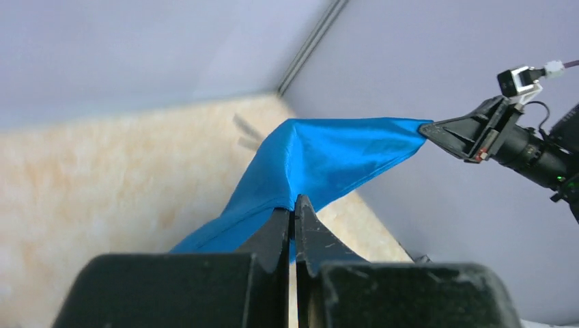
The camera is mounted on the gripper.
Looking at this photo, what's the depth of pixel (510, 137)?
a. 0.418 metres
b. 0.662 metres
a
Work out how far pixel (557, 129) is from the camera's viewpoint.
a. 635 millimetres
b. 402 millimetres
b
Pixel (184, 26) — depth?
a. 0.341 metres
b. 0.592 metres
b
